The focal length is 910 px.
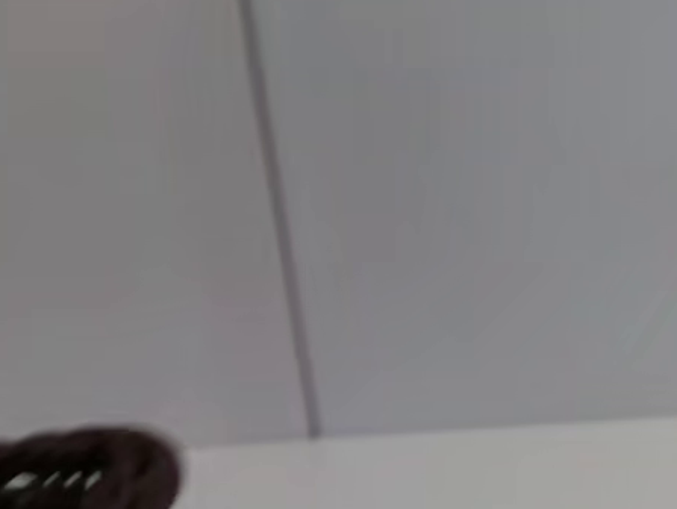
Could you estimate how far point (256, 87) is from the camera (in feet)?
1.750

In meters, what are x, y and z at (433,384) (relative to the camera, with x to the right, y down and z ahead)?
(0.059, 0.080, 0.572)

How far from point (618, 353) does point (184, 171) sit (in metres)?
0.282

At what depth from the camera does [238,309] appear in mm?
570

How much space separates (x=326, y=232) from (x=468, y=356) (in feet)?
0.380

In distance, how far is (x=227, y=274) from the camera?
565mm

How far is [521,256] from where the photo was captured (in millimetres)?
545

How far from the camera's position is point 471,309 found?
55.7 cm

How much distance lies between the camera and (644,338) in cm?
55.2

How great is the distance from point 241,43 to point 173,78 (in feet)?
0.151

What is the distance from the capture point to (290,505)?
0.515m

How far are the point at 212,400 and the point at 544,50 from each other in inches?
11.56

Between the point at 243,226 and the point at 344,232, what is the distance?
0.204 ft

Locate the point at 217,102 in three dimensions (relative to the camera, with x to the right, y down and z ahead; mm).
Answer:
(-72, -90, 538)

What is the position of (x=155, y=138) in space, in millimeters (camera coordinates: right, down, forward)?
(-110, -70, 547)

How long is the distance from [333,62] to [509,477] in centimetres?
25.4

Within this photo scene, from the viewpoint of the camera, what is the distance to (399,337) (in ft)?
1.857

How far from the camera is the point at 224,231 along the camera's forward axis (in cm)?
55.8
